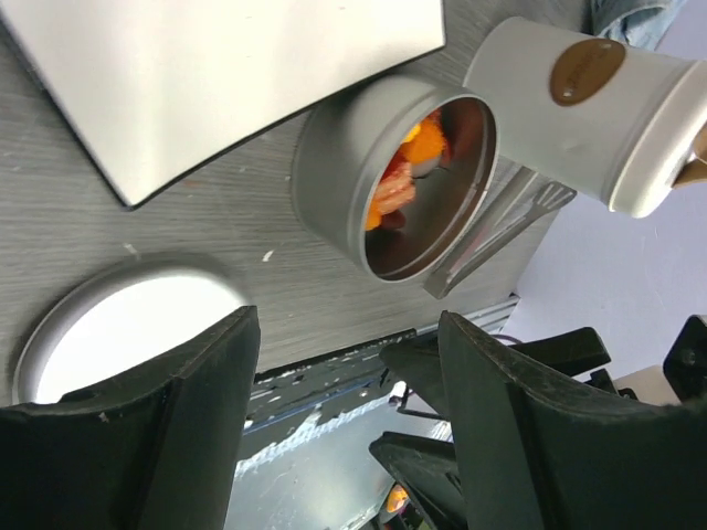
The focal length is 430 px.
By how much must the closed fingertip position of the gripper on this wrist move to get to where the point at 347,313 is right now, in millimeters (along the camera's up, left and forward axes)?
(-27, 4, 266)

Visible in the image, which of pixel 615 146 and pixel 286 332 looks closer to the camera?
pixel 615 146

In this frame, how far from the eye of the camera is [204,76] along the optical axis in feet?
0.618

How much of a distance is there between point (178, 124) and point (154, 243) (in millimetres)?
74

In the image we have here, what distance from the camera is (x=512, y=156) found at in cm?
35.0

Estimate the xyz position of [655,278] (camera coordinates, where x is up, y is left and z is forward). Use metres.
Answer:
(-0.018, -0.479, 0.680)

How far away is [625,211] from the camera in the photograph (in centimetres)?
30.3

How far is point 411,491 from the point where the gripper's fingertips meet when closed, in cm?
10.1

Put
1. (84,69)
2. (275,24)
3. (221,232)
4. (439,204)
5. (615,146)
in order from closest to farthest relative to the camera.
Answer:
(84,69)
(275,24)
(221,232)
(615,146)
(439,204)

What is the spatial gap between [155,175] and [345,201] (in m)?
0.100

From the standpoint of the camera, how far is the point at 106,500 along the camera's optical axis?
0.062 meters

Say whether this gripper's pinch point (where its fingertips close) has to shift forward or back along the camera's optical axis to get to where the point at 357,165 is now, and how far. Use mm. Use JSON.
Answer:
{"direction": "forward", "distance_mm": 87}

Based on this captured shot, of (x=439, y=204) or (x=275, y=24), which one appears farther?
(x=439, y=204)

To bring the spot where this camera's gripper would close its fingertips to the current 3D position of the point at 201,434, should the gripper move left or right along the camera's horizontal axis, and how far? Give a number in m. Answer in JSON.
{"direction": "left", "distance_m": 0.031}

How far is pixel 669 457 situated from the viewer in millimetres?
46

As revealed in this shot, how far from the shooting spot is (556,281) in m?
0.777

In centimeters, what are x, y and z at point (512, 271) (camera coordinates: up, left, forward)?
(-0.6, -26.1, 71.2)

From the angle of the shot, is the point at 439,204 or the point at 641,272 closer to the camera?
the point at 439,204

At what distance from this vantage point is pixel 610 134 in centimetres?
28.1

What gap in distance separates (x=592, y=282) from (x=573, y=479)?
0.775 metres

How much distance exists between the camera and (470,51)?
332 millimetres

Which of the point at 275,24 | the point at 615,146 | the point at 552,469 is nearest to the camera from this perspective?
the point at 552,469

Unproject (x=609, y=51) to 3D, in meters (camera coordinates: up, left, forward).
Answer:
(0.147, -0.173, 0.291)

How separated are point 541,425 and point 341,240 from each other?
201 millimetres

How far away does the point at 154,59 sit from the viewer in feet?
0.559

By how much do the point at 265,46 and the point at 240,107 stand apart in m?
0.030

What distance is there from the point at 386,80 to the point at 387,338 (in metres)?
0.324
